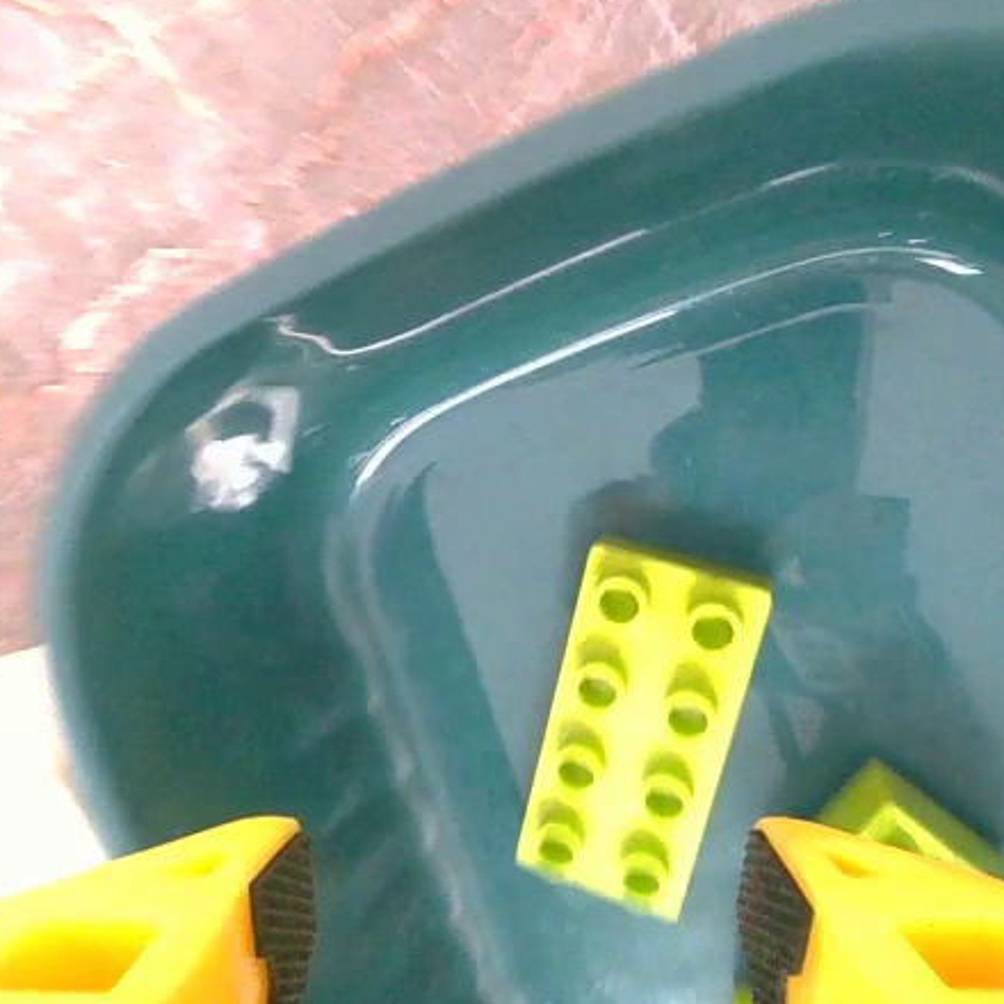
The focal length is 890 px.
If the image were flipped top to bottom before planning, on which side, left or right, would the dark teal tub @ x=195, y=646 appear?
left
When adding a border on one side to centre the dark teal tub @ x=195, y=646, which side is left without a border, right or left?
right
